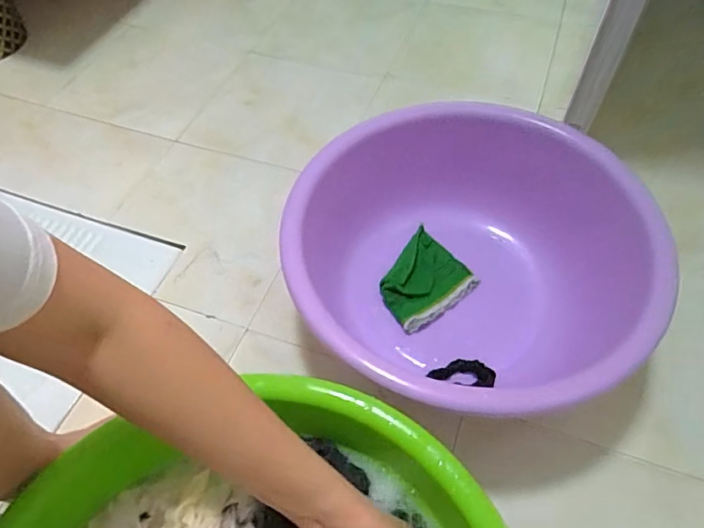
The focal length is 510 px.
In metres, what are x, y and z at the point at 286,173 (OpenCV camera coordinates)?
(-0.109, -0.151, 0.844)

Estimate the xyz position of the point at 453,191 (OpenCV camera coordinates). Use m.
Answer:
(0.148, -0.105, 0.736)

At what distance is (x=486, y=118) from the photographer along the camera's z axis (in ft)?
2.218

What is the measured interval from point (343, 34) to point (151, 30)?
0.459 meters

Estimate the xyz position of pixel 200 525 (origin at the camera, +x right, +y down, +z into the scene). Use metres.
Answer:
(-0.130, 0.225, 0.436)

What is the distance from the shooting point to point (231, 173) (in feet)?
2.830

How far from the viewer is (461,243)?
2.482 feet

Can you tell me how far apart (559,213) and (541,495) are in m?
0.359

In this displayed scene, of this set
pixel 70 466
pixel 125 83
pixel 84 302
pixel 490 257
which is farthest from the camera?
pixel 125 83

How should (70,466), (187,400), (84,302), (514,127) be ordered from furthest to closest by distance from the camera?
(514,127) > (70,466) > (187,400) > (84,302)

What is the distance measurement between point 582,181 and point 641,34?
92.5cm

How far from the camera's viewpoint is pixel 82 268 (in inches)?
12.62

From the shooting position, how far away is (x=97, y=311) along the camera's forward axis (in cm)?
32.2

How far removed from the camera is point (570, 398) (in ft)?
1.488

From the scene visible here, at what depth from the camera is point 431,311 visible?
0.660 metres

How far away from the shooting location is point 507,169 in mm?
702

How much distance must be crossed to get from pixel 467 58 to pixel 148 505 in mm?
948

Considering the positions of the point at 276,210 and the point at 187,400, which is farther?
the point at 276,210

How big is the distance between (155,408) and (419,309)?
1.284ft

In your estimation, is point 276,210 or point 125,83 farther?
point 125,83

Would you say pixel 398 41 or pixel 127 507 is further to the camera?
pixel 398 41

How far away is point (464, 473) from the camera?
0.422 meters

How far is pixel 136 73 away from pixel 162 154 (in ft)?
0.924
